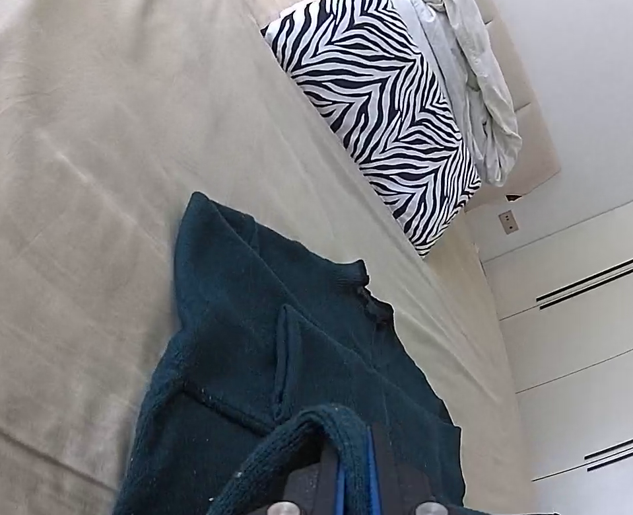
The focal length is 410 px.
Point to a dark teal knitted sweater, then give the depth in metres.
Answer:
(246,333), 0.282 metres

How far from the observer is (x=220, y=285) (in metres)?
0.281

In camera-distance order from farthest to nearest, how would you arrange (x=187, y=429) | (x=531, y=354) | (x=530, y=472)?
(x=531, y=354)
(x=530, y=472)
(x=187, y=429)

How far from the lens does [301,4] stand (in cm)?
66.9

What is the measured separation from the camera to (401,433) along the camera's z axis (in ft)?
1.299

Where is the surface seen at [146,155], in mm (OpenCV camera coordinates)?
(-127, -80, 277)

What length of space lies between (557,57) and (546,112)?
1.017 feet

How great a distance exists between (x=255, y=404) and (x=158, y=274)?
10.8 cm

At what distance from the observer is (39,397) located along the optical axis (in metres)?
0.144

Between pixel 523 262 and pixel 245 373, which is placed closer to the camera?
pixel 245 373

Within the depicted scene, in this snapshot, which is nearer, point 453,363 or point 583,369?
point 453,363

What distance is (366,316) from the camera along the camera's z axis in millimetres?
448

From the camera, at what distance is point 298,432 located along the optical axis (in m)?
0.105

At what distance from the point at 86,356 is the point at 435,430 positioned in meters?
0.440

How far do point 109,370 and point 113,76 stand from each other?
0.753 feet

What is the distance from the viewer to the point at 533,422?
1632 mm

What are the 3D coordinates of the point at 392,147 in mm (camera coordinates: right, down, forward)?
(144, -220, 766)

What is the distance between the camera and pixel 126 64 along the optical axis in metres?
0.292

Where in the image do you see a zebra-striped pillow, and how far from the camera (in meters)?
(378, 95), 0.719 meters
